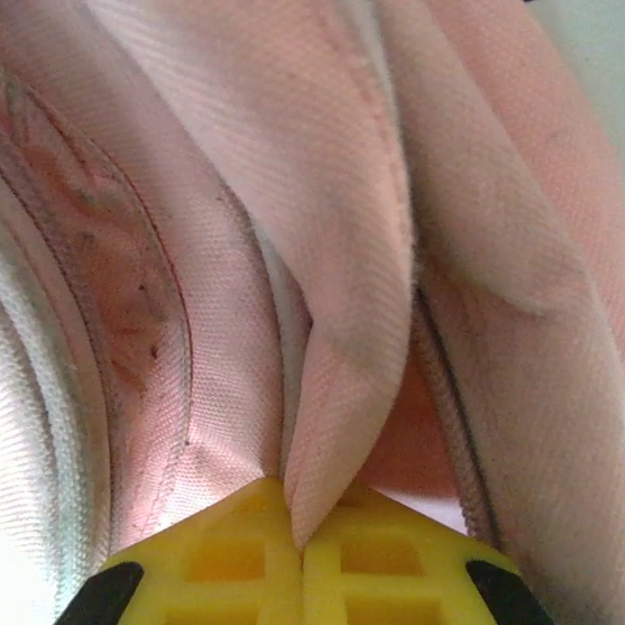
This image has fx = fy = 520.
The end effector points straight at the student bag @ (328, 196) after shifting 0 centimeters right and 6 centimeters up.
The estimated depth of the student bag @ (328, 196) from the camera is 6 centimeters.
